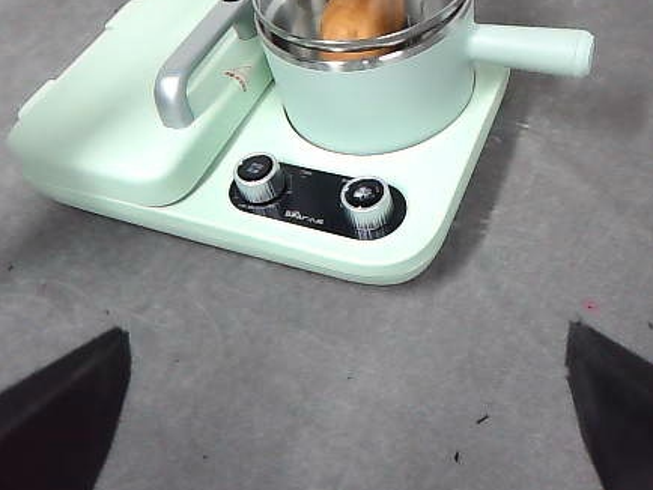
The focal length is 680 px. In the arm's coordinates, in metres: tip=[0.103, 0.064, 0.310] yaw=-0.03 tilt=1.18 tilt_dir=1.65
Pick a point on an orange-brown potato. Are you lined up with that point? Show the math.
Orange-brown potato: pixel (367, 6)
Going straight down, the gripper lands: below the picture
Gap right in the picture ≈ -0.019 m
Gap up in the picture ≈ 0.351 m
Picture right, in the arm's axes = (cos(yaw), sin(yaw)) = (cos(-0.03), sin(-0.03)) = (1.000, -0.030)
Picture up, in the arm's axes = (-sin(yaw), cos(yaw)) = (0.030, 1.000)
Move = gap right × picture right + gap up × picture up = -0.019 × (1.000, -0.030) + 0.351 × (0.030, 1.000) = (-0.008, 0.352) m
Goal = tip + move = (0.103, 0.064) + (-0.008, 0.352) = (0.095, 0.416) m
Length of the move = √((-0.008)² + 0.352²) = 0.352 m
Lined up (within 0.02 m)? 0.352 ≥ 0.02, so no
